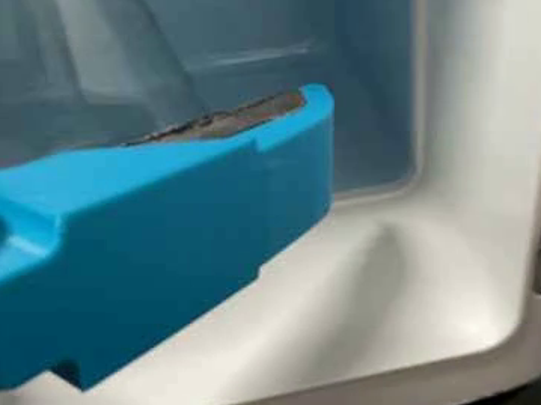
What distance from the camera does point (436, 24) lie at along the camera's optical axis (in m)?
0.195

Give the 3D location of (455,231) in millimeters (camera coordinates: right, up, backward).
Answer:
(60, -9, -208)

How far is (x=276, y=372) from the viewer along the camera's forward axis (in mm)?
183

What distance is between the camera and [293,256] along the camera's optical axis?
0.726ft

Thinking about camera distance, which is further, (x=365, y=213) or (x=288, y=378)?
(x=365, y=213)

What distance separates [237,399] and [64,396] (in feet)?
0.156

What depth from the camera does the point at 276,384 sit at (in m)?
0.179

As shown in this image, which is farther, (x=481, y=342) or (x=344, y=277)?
(x=344, y=277)

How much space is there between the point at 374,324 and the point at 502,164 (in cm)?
6.0

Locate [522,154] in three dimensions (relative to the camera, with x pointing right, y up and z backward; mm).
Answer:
(61, 12, -155)

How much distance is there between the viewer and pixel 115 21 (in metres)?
0.186

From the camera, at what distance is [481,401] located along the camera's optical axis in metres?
0.196

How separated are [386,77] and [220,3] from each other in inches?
4.20

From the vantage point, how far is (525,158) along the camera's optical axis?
155 mm

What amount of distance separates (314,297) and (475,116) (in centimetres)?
7.3

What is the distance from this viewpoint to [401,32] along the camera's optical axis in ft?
0.741

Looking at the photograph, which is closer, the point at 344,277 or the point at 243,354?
the point at 243,354
